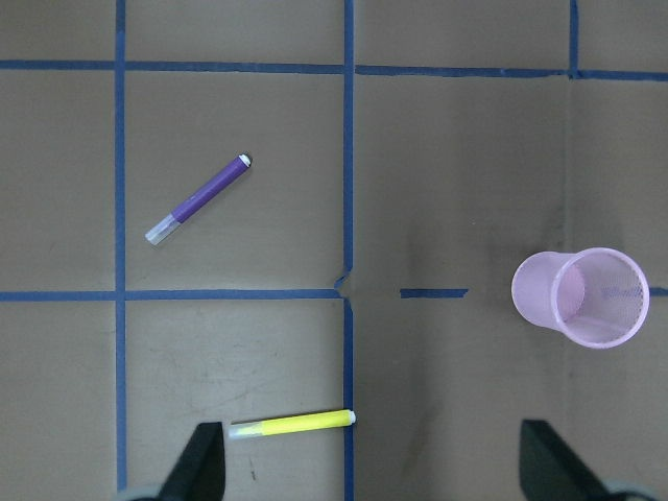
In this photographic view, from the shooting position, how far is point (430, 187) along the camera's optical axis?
520 mm

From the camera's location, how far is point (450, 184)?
1.710ft

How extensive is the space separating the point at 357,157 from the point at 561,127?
226 millimetres

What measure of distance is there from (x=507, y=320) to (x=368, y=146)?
24.1cm

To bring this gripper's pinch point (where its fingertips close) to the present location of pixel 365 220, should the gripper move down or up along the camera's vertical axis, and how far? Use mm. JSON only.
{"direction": "up", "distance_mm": 90}

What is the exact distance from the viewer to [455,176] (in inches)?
20.53

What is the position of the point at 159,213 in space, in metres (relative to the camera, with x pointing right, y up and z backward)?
(-0.188, 0.038, -0.507)

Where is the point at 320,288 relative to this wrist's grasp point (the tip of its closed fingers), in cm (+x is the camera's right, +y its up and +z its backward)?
(-3.0, 1.7, -35.5)

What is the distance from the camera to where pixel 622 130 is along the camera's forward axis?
0.530 m

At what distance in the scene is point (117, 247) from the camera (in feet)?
1.656

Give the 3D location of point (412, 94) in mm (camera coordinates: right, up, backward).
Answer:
(80, 167, -519)

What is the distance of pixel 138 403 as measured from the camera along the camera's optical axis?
507 mm

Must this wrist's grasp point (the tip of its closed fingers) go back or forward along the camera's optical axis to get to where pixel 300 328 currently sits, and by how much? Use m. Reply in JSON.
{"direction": "forward", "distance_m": 0.354}

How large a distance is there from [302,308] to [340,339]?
0.175ft

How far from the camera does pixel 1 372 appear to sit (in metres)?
0.500

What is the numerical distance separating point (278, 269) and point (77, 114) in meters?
0.264

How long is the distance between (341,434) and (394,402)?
66 millimetres

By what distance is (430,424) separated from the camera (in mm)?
521

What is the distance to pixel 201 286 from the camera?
1.672ft

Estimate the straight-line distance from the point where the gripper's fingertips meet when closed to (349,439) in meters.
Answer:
0.385

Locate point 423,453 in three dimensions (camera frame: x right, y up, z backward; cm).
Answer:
(9.2, -22.0, -52.1)

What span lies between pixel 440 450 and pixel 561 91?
41.2 cm
